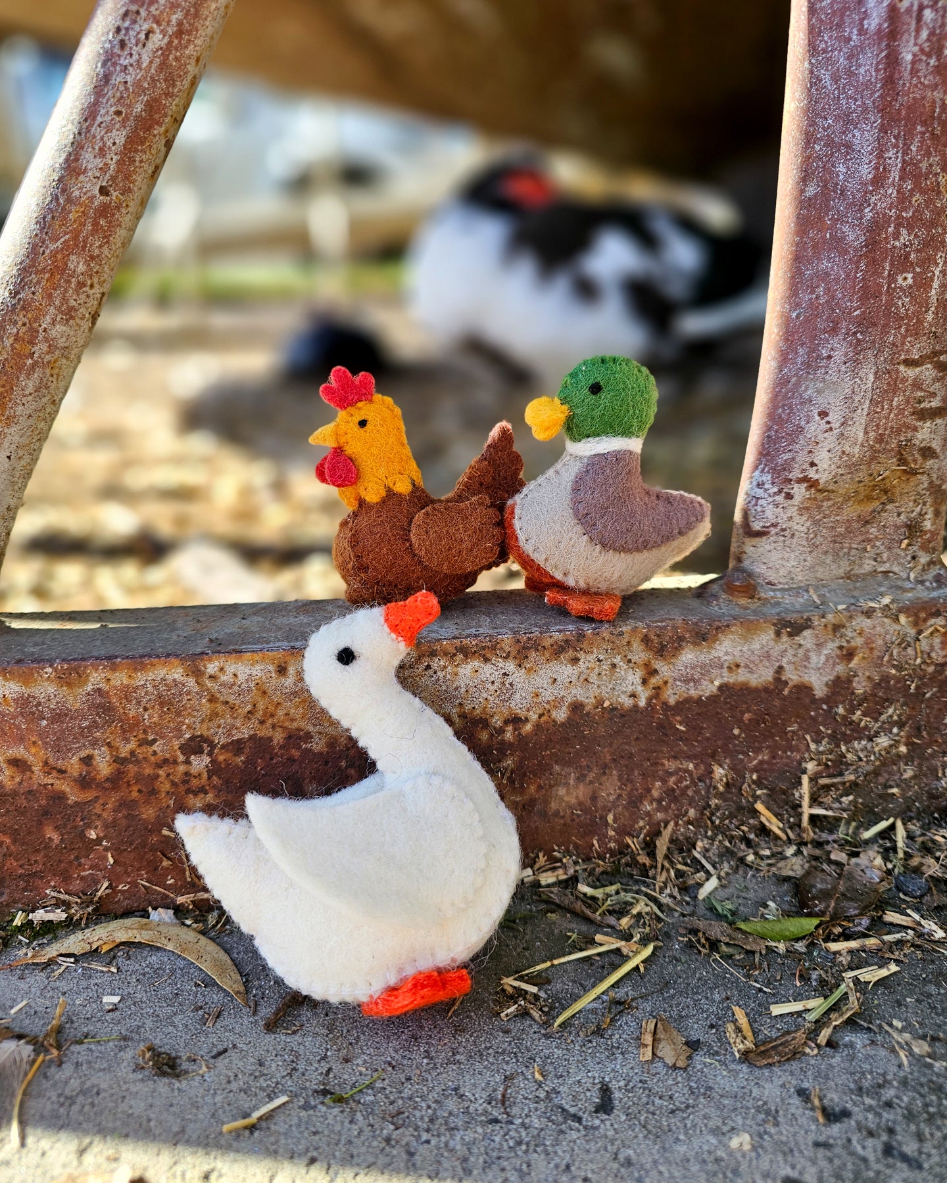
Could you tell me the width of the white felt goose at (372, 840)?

8.6 centimetres.

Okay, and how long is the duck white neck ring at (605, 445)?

2.1 centimetres.

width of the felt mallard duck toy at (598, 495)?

5.3 centimetres.

